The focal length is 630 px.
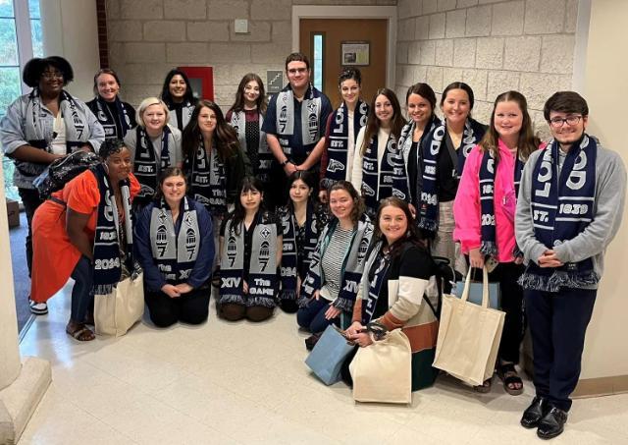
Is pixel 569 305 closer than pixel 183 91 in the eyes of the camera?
Yes

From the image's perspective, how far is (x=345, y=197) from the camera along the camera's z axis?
3395 mm

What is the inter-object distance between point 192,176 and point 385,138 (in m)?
1.30

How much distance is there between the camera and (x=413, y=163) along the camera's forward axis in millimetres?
3393

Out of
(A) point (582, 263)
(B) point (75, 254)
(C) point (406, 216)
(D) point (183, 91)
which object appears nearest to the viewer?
(A) point (582, 263)

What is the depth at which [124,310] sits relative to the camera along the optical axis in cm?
357

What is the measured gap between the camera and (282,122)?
417 centimetres

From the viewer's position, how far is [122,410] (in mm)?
2836

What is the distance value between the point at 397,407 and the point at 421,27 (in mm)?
3345

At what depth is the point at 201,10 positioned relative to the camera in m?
5.61

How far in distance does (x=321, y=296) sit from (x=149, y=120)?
61.0 inches

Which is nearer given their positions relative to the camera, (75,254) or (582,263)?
(582,263)

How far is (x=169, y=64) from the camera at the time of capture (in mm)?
5684

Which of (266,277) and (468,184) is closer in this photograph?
(468,184)

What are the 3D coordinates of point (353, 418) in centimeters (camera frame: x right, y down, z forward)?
(18, 87, 278)

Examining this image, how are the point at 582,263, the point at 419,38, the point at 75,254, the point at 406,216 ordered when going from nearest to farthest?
the point at 582,263 < the point at 406,216 < the point at 75,254 < the point at 419,38

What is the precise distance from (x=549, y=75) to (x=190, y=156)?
221 centimetres

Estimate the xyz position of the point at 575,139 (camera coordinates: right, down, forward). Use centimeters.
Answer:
(103, -32, 247)

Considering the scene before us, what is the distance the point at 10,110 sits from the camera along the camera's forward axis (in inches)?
152

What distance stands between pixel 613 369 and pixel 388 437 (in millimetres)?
1187

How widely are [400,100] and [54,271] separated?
3.38m

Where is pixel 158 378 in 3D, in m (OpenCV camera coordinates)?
(-0.77, 0.78, 3.12)

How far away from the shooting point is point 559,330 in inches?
102
